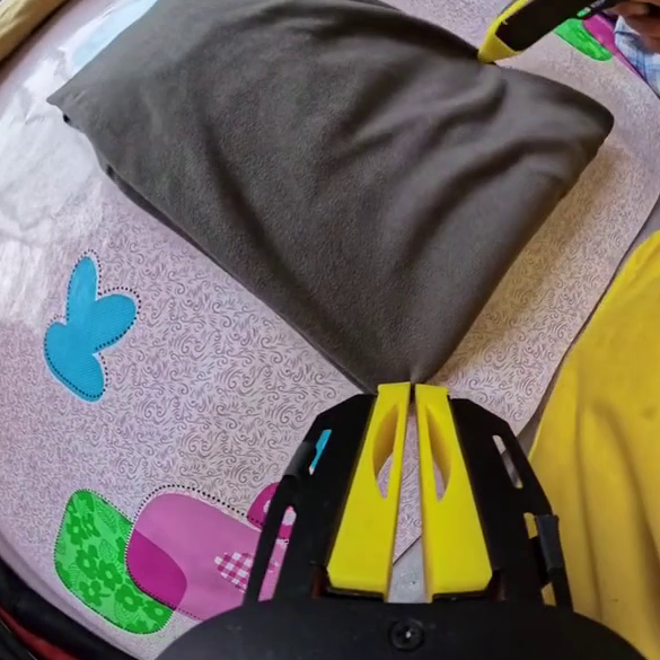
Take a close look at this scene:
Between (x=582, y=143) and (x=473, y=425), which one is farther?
(x=582, y=143)

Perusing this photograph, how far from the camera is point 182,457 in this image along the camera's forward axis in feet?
0.65

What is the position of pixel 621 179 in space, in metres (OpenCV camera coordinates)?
(0.242, -0.153, 0.191)

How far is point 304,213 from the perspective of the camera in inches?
6.95

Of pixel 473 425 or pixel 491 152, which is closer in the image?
pixel 473 425

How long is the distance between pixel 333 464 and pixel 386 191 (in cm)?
15.4

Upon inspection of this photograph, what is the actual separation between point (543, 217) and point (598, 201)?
0.10 metres

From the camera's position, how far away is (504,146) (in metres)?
0.16

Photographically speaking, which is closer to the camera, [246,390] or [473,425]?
[473,425]

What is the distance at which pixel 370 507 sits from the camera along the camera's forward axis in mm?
70

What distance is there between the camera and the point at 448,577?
0.05 m

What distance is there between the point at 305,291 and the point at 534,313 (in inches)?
6.11

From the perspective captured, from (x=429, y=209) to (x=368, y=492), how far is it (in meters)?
0.15

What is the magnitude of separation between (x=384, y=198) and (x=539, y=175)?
97 millimetres

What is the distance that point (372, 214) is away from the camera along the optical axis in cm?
17.9

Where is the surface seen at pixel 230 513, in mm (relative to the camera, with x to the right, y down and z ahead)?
(-76, 123, 196)

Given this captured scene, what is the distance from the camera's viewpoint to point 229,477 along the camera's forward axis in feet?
0.65

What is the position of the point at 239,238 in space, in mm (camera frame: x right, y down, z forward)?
(-51, -51, 175)

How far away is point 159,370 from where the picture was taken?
20.4 centimetres

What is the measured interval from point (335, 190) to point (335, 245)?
1.32 inches

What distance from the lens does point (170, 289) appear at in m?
0.20
